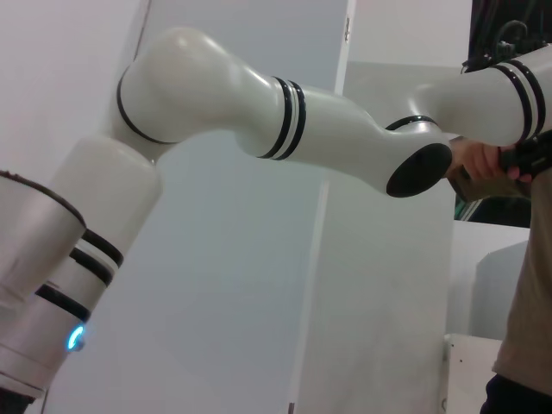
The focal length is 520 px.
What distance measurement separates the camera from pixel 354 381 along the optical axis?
167.5 centimetres

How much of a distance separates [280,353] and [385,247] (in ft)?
3.363

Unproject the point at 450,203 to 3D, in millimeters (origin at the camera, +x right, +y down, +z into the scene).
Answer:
(603, -18, 1766)

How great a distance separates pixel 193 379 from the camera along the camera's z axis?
81.4 centimetres

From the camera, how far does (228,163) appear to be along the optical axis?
89.9cm

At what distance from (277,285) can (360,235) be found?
0.994m

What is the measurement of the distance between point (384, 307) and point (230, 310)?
0.988 m

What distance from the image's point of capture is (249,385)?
79.9 centimetres

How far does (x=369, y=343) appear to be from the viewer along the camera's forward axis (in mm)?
1691

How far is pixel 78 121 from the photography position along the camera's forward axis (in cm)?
84.1

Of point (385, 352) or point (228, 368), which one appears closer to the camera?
point (228, 368)

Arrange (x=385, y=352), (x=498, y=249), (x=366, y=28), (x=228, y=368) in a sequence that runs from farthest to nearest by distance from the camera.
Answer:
(x=498, y=249), (x=366, y=28), (x=385, y=352), (x=228, y=368)

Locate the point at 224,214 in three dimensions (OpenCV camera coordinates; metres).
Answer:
(-0.076, 0.008, 0.877)

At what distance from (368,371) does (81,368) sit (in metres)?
1.066

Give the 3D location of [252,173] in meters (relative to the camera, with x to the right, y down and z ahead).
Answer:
(-0.031, -0.061, 0.888)

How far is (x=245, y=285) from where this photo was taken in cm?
84.0

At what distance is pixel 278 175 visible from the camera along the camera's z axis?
34.65 inches

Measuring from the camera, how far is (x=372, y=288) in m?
1.727

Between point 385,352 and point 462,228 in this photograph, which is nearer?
point 385,352

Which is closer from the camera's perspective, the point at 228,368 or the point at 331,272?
the point at 228,368

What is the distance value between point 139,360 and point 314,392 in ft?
3.196

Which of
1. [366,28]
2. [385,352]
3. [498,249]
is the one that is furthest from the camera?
[498,249]

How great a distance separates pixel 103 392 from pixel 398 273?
113.1cm
